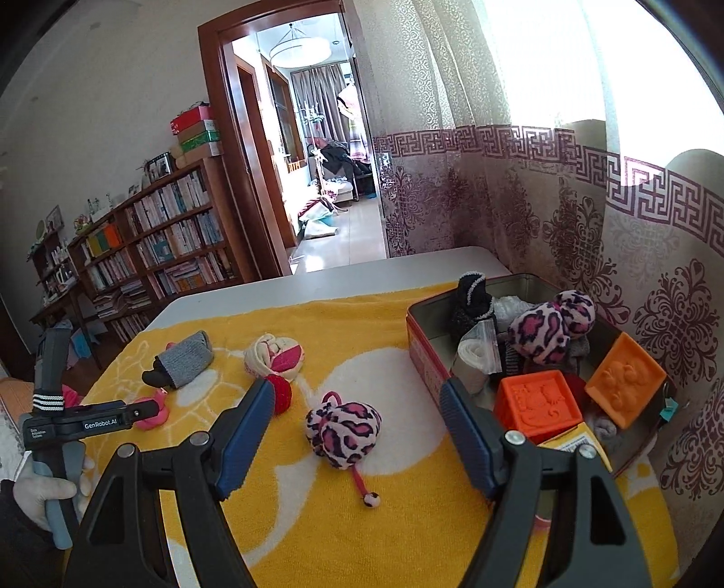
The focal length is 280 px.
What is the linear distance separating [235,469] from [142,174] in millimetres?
2048

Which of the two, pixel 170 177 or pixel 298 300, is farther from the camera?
pixel 170 177

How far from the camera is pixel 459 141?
40.5cm

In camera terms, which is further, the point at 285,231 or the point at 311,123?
the point at 311,123

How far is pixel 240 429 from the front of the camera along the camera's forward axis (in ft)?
0.264

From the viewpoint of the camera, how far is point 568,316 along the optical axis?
0.172m

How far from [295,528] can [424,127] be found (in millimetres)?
597

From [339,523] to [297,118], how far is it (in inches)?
188.52

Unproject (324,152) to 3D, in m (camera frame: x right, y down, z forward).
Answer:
(-0.493, -2.422, 3.787)

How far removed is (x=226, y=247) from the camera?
58.97 inches

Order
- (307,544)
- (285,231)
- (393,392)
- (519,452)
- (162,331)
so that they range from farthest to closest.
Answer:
(285,231) > (162,331) > (393,392) > (307,544) > (519,452)

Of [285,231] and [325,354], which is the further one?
[285,231]

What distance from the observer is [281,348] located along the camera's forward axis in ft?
1.001

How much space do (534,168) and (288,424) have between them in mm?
432

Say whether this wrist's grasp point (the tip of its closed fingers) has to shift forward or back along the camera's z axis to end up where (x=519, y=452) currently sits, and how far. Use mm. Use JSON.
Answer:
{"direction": "back", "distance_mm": 66}

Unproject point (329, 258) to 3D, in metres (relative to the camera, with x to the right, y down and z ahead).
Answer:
(-0.248, -0.465, 2.525)

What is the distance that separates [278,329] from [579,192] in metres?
0.473

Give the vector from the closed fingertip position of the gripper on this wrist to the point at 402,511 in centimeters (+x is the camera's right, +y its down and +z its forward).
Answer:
(3.2, 10.9, 3.0)

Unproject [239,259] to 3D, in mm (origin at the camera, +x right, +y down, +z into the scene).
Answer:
(-690, -293, 1521)

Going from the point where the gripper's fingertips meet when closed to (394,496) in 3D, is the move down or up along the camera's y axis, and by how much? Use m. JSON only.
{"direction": "down", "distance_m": 0.103}

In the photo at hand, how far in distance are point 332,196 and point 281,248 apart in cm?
230.6

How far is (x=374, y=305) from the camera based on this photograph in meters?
0.394

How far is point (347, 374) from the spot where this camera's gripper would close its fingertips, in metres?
0.173

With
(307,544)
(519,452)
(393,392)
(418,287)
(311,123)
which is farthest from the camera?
(311,123)

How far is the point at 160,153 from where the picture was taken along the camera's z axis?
1.207 meters

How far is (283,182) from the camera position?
2.683m

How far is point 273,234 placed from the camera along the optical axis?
1.761m
